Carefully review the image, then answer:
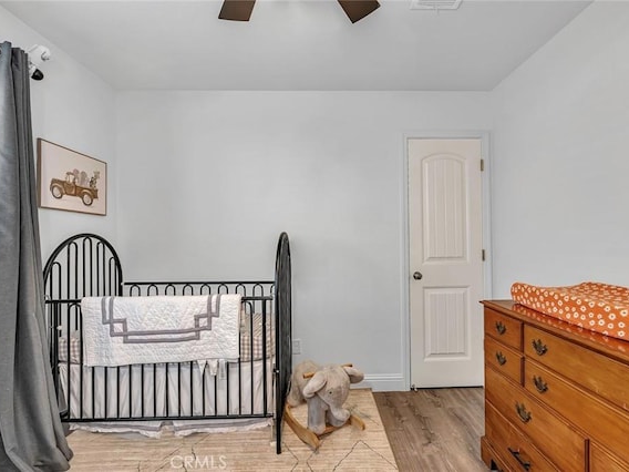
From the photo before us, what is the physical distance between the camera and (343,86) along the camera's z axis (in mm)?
2825

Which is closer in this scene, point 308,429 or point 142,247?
point 308,429

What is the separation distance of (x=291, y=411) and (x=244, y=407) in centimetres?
38

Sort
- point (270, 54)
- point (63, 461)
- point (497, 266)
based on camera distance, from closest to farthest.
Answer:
point (63, 461) < point (270, 54) < point (497, 266)

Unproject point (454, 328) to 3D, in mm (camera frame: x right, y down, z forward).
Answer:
(1118, 737, 2899)

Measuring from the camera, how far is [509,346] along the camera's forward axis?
1.63 metres

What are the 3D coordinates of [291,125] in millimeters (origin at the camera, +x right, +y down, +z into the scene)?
(-177, -872, 2920)

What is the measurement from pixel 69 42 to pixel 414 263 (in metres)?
2.72

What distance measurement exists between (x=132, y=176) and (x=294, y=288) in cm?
154

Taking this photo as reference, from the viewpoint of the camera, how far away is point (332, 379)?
6.59ft

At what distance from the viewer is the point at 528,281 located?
7.97 ft

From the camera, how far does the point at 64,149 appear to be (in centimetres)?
230

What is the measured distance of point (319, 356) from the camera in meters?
2.91

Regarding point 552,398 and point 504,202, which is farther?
point 504,202

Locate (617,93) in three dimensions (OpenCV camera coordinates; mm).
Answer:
(1389, -652, 1647)

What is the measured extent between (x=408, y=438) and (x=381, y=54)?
2.37 metres

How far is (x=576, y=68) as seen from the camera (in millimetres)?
1919

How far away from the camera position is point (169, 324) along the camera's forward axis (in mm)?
1923

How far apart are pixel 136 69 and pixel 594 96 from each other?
2.75m

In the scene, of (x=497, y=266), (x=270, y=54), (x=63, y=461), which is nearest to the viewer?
(x=63, y=461)

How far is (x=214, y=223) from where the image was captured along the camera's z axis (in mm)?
2926

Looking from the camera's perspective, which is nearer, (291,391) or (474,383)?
(291,391)

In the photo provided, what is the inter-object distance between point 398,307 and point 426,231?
65cm
